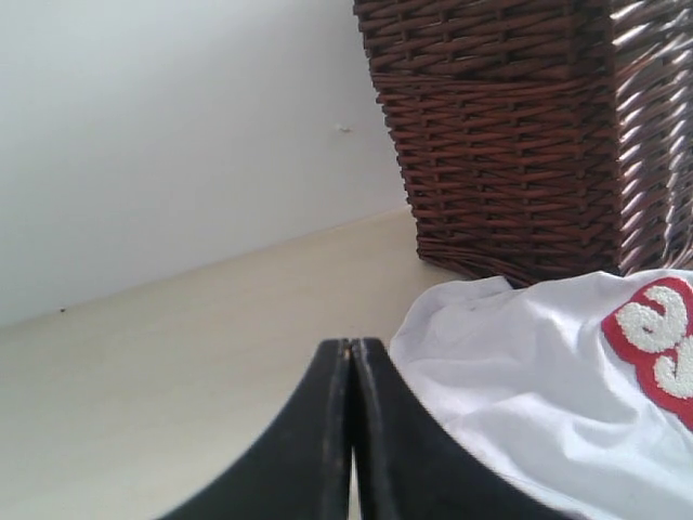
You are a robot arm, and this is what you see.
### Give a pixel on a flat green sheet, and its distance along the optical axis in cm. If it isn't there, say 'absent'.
absent

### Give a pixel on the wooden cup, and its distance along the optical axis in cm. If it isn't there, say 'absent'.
absent

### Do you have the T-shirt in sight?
yes

